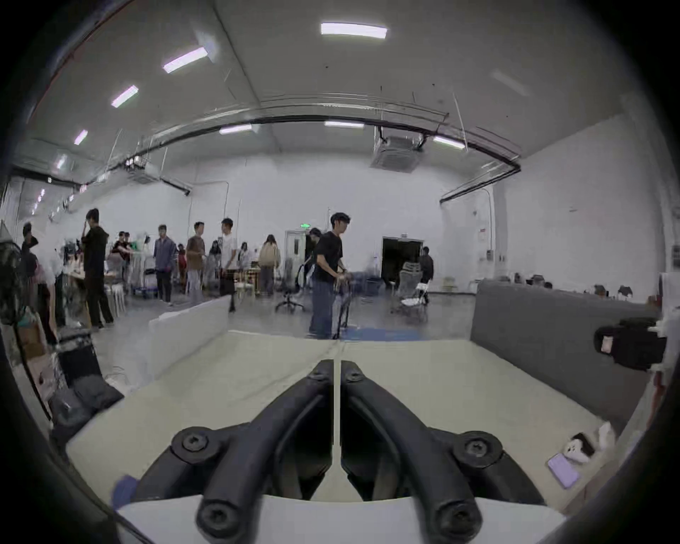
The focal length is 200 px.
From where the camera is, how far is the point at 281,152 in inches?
267.88

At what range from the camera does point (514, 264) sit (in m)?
5.569

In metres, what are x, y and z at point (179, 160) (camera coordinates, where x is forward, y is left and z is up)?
(6.065, 7.101, 4.963)

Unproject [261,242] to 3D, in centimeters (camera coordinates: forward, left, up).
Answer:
(697.8, 286.8, 113.8)

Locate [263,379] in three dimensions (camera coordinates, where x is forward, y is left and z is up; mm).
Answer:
(822, 361, -504)

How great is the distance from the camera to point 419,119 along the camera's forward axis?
4223 millimetres

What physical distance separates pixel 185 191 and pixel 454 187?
36.976 ft

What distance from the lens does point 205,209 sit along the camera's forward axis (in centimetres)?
674.6

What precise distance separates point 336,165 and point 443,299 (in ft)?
20.538

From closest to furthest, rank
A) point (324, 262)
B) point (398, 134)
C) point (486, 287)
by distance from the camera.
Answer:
point (486, 287)
point (324, 262)
point (398, 134)

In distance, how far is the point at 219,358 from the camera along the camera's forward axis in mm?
936

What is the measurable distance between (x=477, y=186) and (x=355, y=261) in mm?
4861

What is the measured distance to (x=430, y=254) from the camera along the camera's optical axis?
7226mm

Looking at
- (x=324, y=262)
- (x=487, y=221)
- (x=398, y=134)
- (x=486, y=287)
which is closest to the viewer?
(x=486, y=287)

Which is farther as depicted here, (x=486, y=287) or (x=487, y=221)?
(x=487, y=221)

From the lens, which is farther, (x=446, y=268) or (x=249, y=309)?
(x=446, y=268)

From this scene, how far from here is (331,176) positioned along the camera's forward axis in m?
6.965

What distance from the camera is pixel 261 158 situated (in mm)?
6792

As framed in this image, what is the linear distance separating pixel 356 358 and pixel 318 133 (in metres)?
6.963

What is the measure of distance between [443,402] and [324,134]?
7343mm

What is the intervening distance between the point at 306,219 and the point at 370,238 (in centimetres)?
242.8

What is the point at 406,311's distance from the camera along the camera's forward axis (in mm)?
4439

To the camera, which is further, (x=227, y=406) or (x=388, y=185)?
(x=388, y=185)
